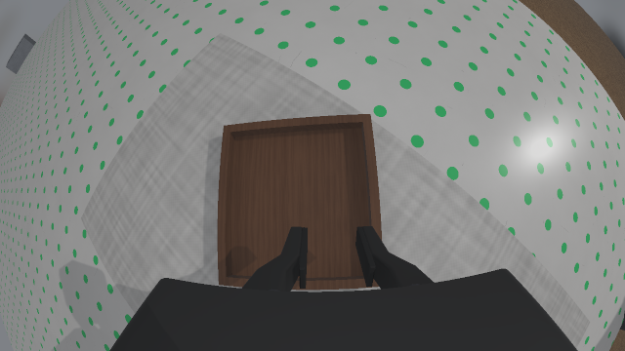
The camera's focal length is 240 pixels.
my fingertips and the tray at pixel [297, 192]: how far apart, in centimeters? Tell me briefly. Looks like 3.8 cm.
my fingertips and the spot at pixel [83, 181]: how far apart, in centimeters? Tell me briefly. Looks like 23.4 cm.
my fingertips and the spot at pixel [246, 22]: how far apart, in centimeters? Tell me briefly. Looks like 18.5 cm.
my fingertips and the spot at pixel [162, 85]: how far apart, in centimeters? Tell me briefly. Looks like 18.2 cm.
